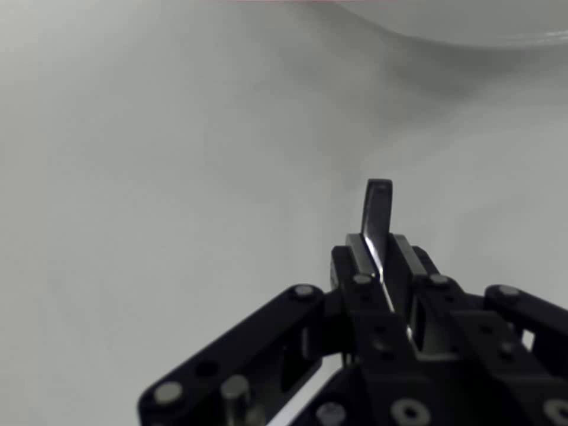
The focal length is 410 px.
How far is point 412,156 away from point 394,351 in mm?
123

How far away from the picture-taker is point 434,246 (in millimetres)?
199

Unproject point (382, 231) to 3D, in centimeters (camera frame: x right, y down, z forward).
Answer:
(4.0, 0.8, 16.3)

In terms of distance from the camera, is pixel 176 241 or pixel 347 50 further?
pixel 176 241

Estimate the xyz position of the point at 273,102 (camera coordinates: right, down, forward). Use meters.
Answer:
(-0.005, -0.056, 0.203)

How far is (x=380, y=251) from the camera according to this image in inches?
6.46

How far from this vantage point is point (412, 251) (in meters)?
0.147

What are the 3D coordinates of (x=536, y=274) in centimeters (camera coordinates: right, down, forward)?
(12.0, 2.9, 18.9)

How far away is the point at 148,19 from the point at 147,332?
0.637 ft

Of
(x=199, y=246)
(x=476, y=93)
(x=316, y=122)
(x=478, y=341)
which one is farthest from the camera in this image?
(x=199, y=246)

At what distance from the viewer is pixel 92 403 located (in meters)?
0.322

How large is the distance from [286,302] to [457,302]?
48 millimetres

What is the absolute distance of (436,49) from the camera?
17.5 cm

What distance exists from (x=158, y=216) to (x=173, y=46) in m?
0.096

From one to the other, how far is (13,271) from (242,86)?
8.95 inches

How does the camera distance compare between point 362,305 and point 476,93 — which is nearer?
point 362,305

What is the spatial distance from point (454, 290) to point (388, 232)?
47 mm

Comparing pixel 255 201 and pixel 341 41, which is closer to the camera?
pixel 341 41

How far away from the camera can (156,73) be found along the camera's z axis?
0.218m

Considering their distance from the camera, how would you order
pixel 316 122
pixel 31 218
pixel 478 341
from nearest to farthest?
pixel 478 341 < pixel 316 122 < pixel 31 218

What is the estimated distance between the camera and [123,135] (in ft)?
0.775

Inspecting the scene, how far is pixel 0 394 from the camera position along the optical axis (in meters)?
0.357

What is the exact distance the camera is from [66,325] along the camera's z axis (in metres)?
0.302
